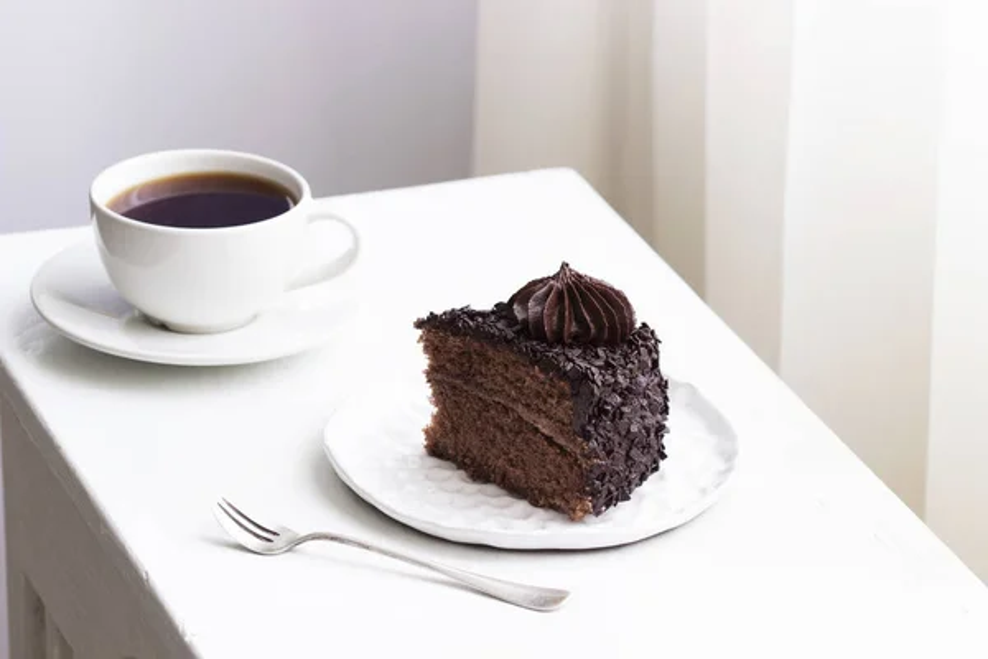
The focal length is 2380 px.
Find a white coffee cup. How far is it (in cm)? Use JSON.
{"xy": [208, 254], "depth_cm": 106.6}
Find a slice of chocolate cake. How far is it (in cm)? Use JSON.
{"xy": [547, 392], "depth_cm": 97.9}
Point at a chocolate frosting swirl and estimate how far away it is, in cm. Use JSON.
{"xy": [573, 310], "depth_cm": 98.9}
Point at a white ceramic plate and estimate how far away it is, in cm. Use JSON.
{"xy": [503, 514], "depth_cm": 98.7}
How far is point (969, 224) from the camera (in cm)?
121.5
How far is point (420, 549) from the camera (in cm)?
96.6
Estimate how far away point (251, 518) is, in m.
0.978
